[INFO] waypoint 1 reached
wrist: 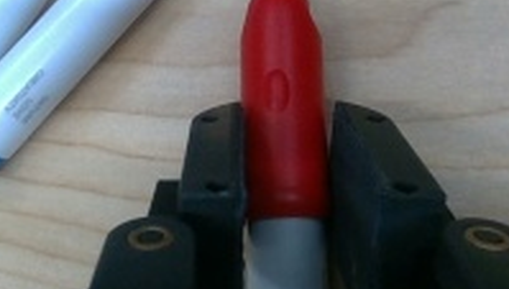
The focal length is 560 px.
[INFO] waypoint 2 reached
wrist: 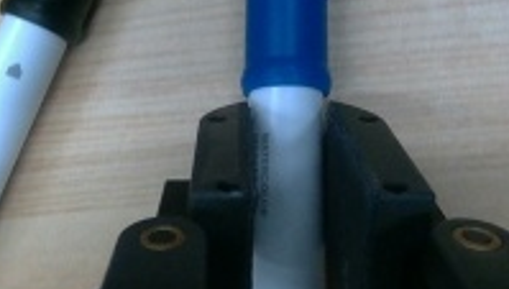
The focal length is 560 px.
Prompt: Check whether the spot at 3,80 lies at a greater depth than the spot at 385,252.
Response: Yes

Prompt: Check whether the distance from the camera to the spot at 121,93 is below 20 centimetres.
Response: Yes

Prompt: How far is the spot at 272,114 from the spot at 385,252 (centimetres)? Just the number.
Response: 2.9

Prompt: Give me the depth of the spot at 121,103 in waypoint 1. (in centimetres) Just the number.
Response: 12.4

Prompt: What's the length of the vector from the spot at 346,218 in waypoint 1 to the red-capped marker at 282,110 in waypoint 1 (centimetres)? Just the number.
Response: 2.0

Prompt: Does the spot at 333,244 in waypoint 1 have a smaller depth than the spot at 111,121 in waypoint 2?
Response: Yes

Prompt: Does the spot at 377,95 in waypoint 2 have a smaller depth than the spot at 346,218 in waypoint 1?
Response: No

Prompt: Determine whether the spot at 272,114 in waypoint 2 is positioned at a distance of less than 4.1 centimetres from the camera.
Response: No

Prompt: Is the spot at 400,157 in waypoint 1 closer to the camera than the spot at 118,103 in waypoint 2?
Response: Yes

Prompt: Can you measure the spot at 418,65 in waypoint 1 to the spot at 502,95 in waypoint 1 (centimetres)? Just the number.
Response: 1.7

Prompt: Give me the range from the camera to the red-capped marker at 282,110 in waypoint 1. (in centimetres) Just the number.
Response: 9.2

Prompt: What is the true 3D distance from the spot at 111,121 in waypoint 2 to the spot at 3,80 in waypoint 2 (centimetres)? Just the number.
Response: 2.4

